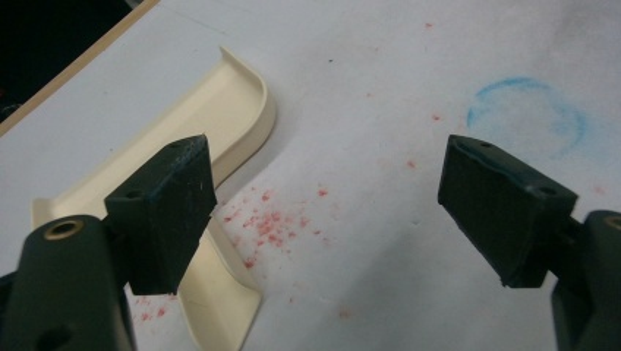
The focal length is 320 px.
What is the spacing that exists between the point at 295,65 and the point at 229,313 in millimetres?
162

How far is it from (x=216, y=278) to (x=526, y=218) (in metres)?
0.136

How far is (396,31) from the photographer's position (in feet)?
0.664

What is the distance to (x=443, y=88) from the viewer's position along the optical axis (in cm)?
16.8

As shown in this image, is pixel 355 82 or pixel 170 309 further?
pixel 355 82

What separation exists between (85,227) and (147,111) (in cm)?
21.4

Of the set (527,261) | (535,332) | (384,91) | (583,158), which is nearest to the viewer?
(527,261)

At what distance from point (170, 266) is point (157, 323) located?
0.343 feet

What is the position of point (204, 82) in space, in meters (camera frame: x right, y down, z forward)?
(-0.081, -0.071, 0.241)

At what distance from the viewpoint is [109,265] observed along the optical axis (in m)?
0.061

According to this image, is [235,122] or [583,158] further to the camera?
[235,122]

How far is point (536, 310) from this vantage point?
0.361 ft

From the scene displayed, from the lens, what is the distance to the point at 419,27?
0.197 m

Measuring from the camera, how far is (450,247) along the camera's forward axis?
0.426 ft

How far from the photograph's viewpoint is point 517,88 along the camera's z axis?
153mm

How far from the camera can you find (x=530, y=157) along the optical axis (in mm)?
136

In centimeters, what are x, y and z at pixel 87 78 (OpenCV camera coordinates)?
(-23.4, -10.2, 33.0)
